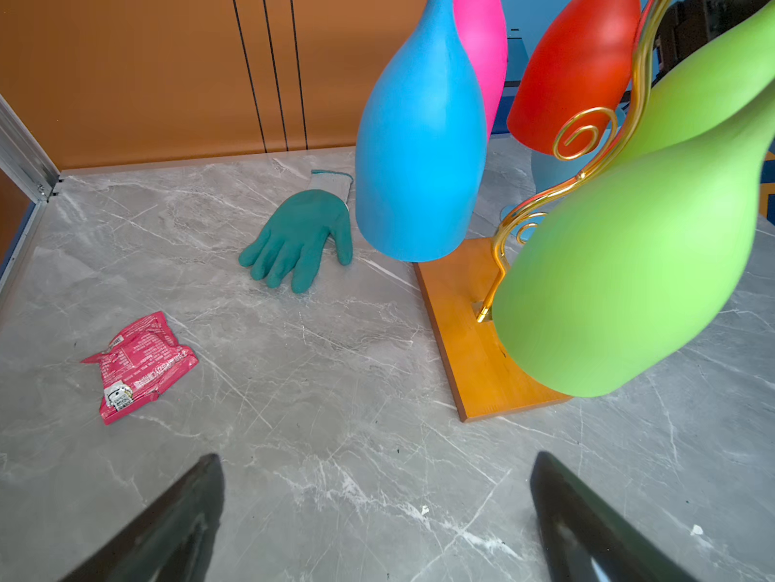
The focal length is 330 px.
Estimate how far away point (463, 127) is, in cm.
16.1
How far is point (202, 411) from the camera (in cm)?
32.0
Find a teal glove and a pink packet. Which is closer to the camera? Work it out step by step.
Teal glove: pixel (300, 239), depth ≈ 42.8 cm
Pink packet: pixel (141, 363), depth ≈ 32.5 cm
Comparison: 32.5 < 42.8
Answer: pink packet
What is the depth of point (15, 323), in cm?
35.6
